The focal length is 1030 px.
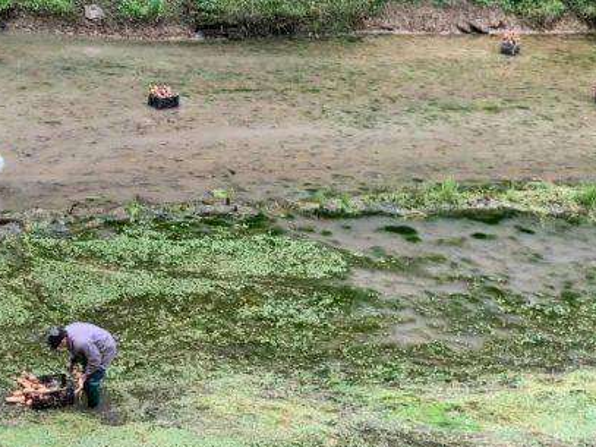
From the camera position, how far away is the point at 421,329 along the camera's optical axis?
1173 cm

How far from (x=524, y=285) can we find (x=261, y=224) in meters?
3.34

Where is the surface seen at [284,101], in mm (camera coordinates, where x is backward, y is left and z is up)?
(-17458, 244, 2046)

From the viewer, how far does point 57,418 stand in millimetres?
9331

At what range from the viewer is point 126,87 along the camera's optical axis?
56.5 ft

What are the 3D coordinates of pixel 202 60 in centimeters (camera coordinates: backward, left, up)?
(-1913, 179, 303)

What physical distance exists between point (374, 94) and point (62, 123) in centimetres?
568

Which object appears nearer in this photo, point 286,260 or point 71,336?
point 71,336

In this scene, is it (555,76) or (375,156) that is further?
(555,76)

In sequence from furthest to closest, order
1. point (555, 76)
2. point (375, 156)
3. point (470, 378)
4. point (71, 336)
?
1. point (555, 76)
2. point (375, 156)
3. point (470, 378)
4. point (71, 336)

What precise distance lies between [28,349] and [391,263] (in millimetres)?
4804

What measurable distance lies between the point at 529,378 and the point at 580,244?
3659 millimetres

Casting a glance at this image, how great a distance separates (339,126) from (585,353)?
6324 mm

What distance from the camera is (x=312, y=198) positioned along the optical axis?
1431 centimetres

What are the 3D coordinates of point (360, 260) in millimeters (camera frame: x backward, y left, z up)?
(-12991, -754, -451)

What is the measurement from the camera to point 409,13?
22280 mm

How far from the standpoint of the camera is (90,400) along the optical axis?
9.53 meters

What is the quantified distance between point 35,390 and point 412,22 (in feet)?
48.8

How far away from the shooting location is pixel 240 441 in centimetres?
929

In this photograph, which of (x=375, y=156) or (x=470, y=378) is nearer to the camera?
(x=470, y=378)

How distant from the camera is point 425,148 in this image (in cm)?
1634

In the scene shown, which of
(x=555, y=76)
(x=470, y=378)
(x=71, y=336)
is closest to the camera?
(x=71, y=336)

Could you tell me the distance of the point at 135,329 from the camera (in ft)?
36.0
